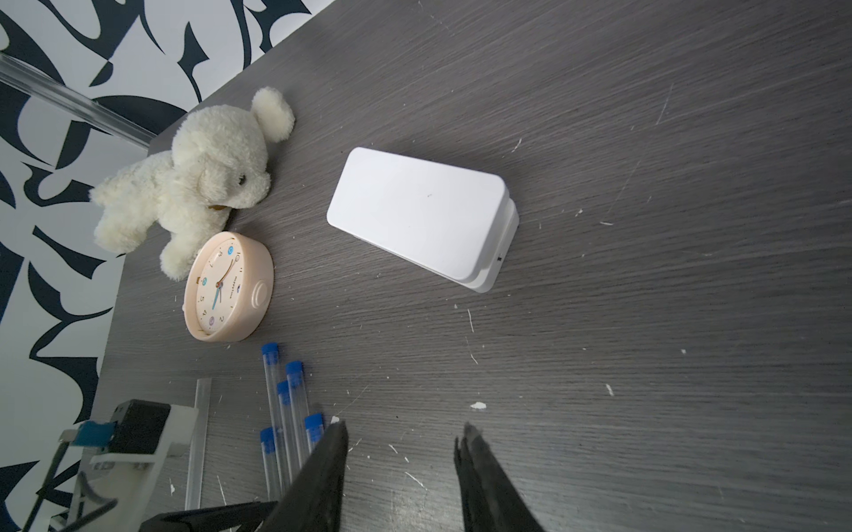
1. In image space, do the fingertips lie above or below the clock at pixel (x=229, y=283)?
In the picture, the fingertips are below the clock at pixel (x=229, y=283).
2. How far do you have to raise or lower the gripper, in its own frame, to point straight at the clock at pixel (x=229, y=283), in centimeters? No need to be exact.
For the arm to point straight at the clock at pixel (x=229, y=283), its up/down shift in the gripper frame is 8 cm down.
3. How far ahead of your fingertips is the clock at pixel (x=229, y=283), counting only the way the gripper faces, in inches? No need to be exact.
9 in forward.
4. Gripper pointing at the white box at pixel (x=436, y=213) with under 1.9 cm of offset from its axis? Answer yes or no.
No
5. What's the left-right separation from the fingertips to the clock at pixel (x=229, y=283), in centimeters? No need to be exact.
Just about 21 cm left.
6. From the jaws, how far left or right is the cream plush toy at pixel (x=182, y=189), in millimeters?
About 243 mm left.
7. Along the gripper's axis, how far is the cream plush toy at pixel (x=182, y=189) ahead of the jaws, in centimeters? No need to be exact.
Roughly 25 cm ahead of the tips.
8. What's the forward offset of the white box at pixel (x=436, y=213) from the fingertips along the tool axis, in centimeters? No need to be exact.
Looks like 13 cm.
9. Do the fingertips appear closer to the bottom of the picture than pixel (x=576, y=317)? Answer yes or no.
Yes.
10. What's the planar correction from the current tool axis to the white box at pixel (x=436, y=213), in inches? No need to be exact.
The gripper should go 1 in right and 1 in up.
